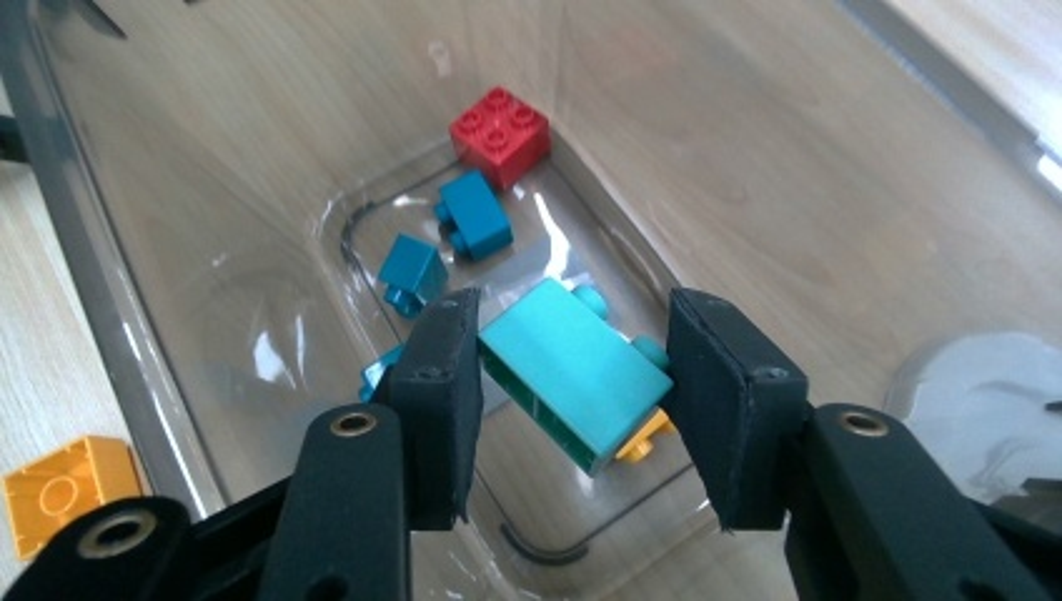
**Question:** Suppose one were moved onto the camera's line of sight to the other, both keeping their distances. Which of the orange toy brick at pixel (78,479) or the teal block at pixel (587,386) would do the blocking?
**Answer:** the teal block

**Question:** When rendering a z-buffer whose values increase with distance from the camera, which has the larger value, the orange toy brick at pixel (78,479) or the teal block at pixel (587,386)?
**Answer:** the orange toy brick

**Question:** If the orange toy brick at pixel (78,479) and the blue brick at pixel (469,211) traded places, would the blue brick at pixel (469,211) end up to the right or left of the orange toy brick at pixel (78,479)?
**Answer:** left

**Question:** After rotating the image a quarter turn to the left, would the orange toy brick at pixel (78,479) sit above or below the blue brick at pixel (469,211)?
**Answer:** below

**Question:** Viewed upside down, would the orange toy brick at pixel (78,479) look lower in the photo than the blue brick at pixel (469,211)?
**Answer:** no

